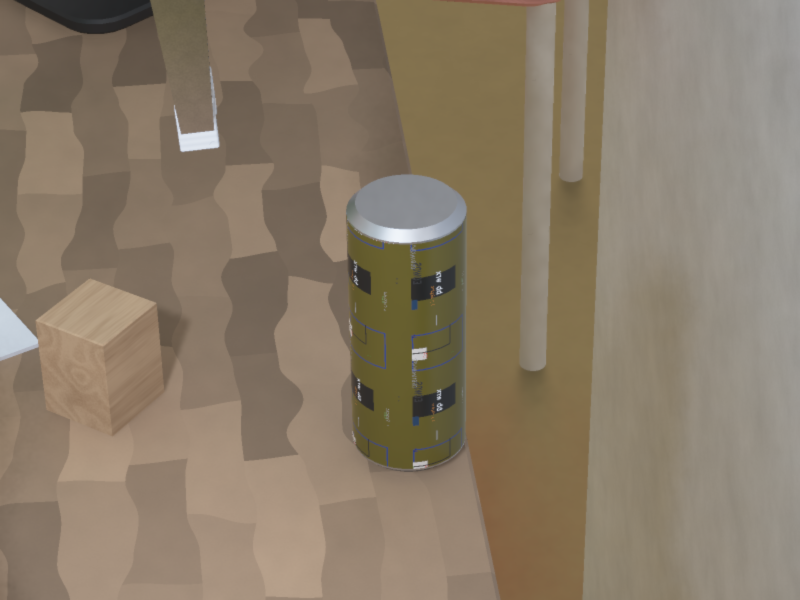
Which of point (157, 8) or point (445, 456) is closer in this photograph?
point (157, 8)

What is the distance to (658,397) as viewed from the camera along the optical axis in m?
1.722

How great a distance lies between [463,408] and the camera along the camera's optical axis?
1.086 m

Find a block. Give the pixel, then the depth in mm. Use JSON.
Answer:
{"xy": [100, 356], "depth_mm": 1087}

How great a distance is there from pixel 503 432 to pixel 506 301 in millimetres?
233

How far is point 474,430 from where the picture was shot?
2397 millimetres

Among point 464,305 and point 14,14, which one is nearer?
point 464,305

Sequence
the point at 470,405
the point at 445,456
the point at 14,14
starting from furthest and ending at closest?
the point at 470,405, the point at 14,14, the point at 445,456

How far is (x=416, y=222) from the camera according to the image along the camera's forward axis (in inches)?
40.02

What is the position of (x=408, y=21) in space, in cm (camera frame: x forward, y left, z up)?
(312.0, -1.1, 37.0)

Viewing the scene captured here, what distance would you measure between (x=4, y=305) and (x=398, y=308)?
262mm

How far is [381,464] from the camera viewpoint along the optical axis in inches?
42.73

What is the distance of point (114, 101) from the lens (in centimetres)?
137.3

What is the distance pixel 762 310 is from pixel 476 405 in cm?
106.9

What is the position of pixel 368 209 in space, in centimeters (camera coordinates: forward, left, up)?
(102.6, 1.4, 4.0)

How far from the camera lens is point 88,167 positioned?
1313 millimetres

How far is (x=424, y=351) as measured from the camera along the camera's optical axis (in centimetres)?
104.5

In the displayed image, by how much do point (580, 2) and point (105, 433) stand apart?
162.4cm
